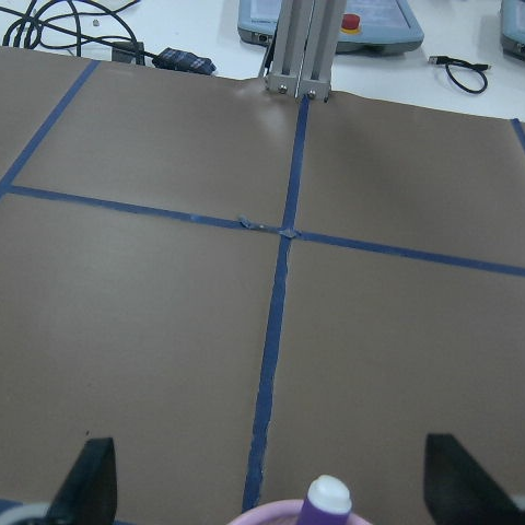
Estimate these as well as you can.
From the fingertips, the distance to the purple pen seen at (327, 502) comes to 3.4 centimetres.
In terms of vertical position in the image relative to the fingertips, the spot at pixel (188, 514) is further down.
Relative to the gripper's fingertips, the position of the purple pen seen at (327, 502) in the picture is lower.
